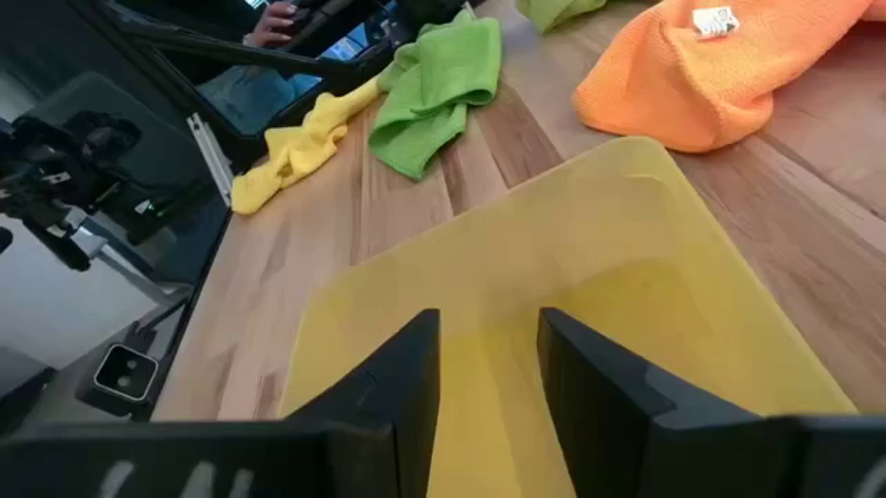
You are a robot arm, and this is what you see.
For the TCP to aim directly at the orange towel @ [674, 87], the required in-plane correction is 11.8 cm to the right and 5.3 cm up.
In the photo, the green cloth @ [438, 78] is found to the left of the gripper.
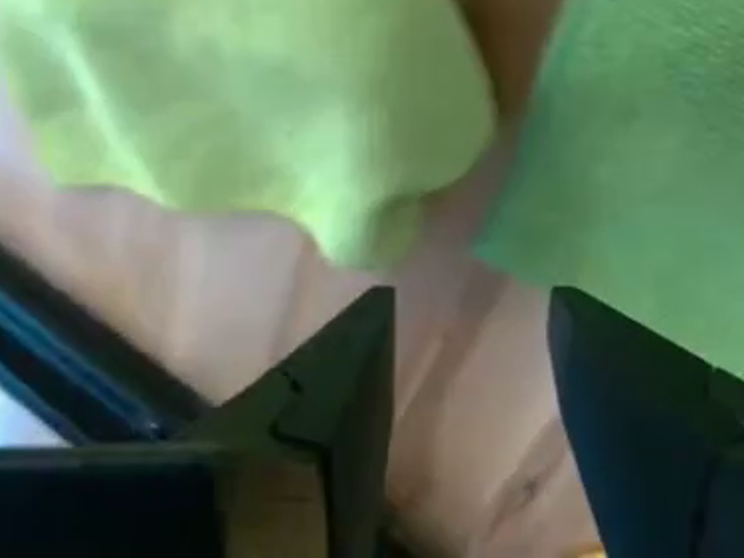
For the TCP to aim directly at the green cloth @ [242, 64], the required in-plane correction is 5.9 cm to the left and 3.3 cm up.
